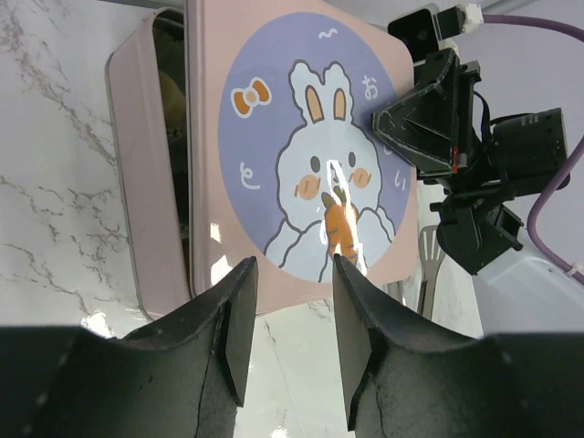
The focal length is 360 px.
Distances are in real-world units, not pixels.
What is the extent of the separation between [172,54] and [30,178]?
106 mm

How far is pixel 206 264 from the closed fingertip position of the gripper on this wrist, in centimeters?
4.4

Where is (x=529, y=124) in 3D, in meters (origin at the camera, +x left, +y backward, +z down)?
(-0.202, -0.307, -0.083)

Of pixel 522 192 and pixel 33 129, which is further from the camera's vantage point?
pixel 522 192

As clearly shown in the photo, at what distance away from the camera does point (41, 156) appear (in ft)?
0.624

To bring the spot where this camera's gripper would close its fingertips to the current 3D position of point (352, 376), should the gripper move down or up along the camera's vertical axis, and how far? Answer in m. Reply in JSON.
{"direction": "down", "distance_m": 0.024}

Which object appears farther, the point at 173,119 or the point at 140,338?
the point at 173,119

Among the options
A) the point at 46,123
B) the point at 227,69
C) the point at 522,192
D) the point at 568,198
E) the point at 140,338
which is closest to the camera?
the point at 140,338

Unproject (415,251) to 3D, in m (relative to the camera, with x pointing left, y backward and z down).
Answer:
(-0.090, -0.273, 0.024)

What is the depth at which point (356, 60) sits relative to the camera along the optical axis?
22.5 centimetres

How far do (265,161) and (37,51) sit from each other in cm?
14.1

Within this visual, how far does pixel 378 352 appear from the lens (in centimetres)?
6.8

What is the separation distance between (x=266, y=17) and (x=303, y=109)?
0.049m

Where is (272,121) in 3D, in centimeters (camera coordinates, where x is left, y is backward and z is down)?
(1.3, -18.6, -5.1)

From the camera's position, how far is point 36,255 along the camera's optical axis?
0.184 metres

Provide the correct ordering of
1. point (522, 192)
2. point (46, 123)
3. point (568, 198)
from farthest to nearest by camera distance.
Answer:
point (568, 198)
point (522, 192)
point (46, 123)

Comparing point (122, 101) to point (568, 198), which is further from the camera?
point (568, 198)

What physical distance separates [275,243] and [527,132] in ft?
0.848

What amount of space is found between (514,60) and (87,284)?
70.1cm

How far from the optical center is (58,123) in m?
0.198

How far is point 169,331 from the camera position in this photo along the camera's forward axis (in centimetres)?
7.3

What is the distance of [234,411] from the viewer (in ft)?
0.319

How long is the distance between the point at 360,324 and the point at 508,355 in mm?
53

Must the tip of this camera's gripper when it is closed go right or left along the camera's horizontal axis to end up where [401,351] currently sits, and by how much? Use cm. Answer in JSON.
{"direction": "right", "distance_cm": 1.7}

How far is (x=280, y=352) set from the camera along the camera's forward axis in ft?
0.998

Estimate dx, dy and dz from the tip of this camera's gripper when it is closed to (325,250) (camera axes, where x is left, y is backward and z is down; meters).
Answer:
(-0.018, -0.063, -0.001)

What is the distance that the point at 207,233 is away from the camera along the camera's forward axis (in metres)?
0.166
